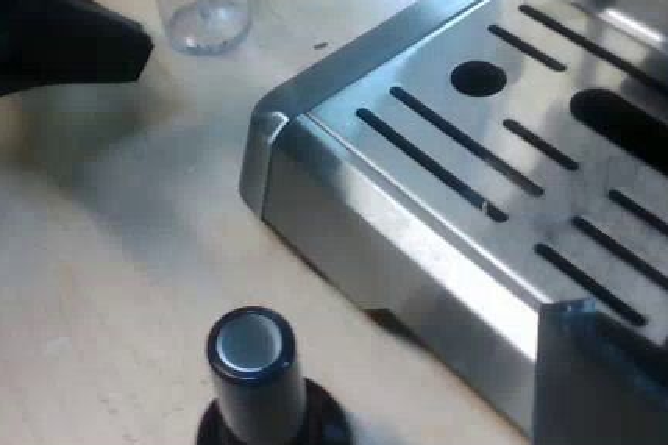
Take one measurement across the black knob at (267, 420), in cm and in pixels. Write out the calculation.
Physical span ≈ 4.6 cm
Edges: (202, 420), (345, 420)
Apparent span = 345 − 202 = 143 px
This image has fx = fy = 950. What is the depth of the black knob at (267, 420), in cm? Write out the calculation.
Distance from the camera = focal length × physical span ÷ apparent span = 950 × 4.6 ÷ 143 = 30.6 cm
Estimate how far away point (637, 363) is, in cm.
9.1
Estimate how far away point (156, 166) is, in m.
0.400
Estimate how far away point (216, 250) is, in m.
0.366
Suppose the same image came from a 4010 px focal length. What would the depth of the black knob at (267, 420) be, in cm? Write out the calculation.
Distance from the camera = focal length × physical span ÷ apparent span = 4010 × 4.6 ÷ 143 = 129.0 cm
